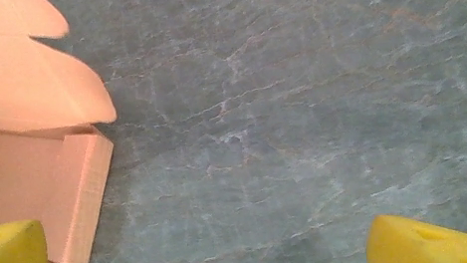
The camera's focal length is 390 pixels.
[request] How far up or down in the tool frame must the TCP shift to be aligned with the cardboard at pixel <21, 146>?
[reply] 134 mm down.
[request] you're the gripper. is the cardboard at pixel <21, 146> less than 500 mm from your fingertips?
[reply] Yes.
